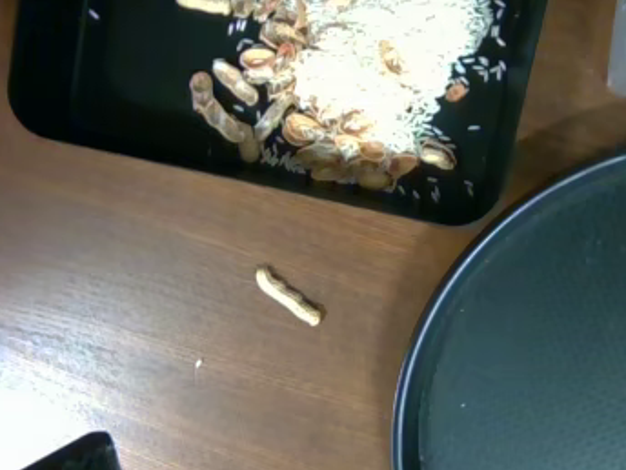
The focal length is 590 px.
**Question:** Tell which is farther away: the spot at (55, 339) or the spot at (390, 148).
**Answer:** The spot at (55, 339)

**Question:** what is distance of the spot at (335, 381) to the camera
[centimetres]
**Answer:** Approximately 37.0 cm

**Question:** The spot at (446, 2) and the spot at (122, 459): which one is nearer to the camera?
**Answer:** The spot at (446, 2)

**Question:** Let me know the depth of the spot at (277, 159). [centimetres]
**Answer:** Approximately 36.2 cm

**Question:** What's the distance to the spot at (213, 6) from the camera position? [centimetres]
**Answer:** Approximately 36.0 cm

**Question:** Based on this photo, what's the distance between the spot at (213, 6) and the spot at (446, 2)? [centimetres]
**Answer:** Approximately 13.5 cm

